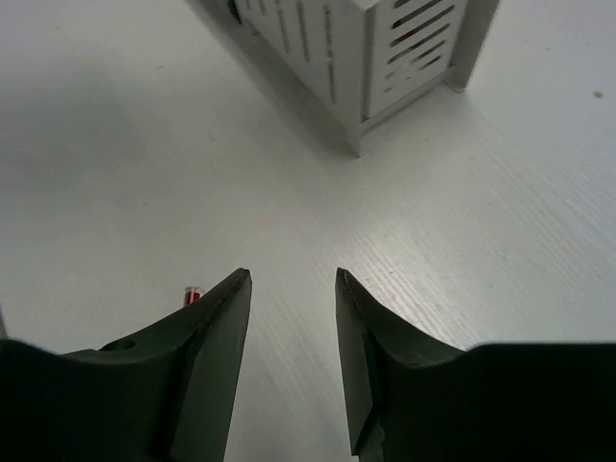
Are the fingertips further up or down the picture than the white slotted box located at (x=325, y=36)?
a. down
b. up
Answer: a. down
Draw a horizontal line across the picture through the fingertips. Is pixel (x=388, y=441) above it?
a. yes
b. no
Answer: b. no
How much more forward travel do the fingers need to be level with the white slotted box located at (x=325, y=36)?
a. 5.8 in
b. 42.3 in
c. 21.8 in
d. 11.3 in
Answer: a. 5.8 in
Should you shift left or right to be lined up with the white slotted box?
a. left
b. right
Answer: b. right
